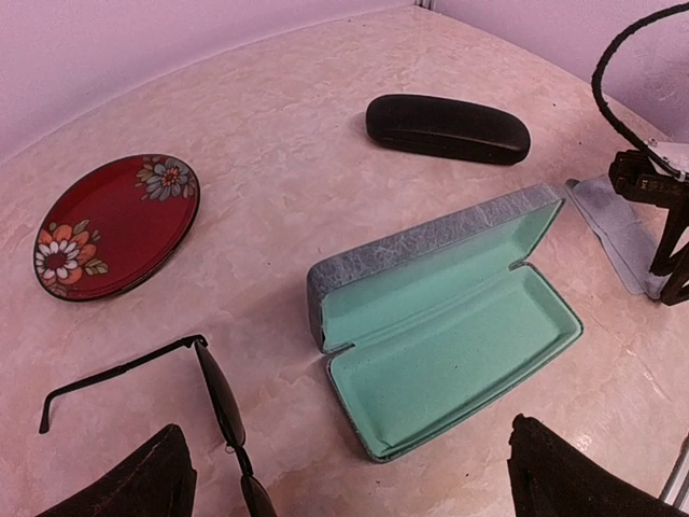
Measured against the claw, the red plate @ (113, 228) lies left.
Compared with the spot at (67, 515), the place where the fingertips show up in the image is higher.
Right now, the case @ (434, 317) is 5.7 inches from the gripper tips.
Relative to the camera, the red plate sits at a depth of 10.8 inches.
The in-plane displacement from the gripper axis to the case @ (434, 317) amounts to 2.1 inches to the right and 1.8 inches down.
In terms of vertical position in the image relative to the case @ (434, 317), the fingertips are further down.
